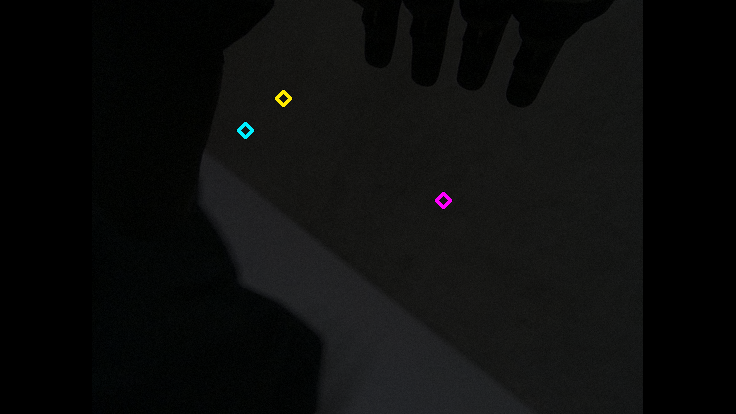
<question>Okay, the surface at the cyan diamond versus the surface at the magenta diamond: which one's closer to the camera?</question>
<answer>the surface at the magenta diamond</answer>
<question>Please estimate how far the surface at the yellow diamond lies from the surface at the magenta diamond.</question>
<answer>36.0 cm</answer>
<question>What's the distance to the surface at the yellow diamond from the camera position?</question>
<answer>65.4 cm</answer>
